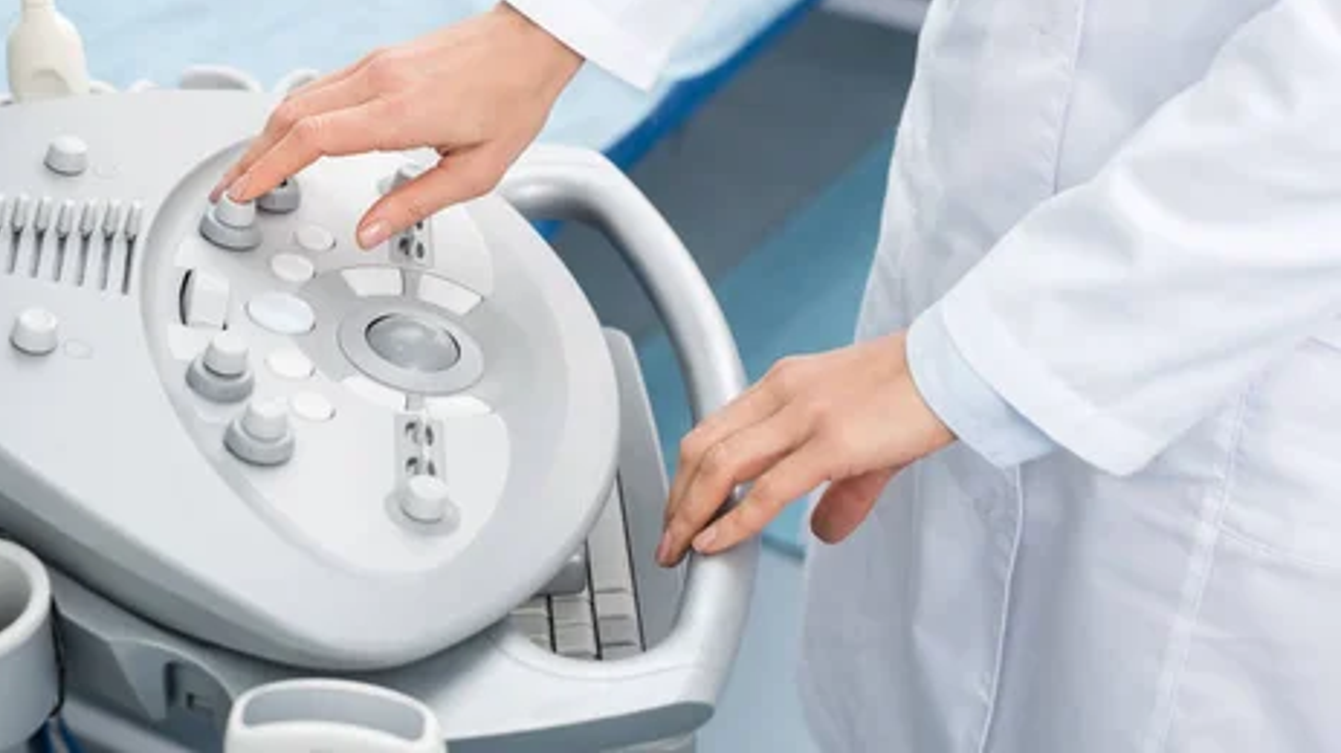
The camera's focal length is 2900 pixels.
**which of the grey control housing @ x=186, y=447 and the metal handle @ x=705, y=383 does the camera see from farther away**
The metal handle

